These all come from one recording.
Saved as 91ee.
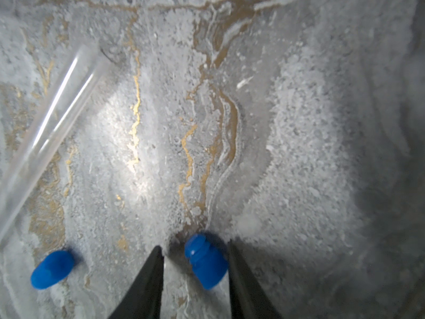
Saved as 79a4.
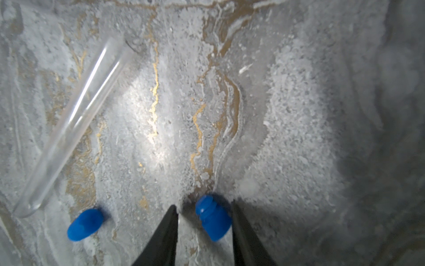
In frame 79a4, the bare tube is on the left.
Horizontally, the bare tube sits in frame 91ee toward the left.
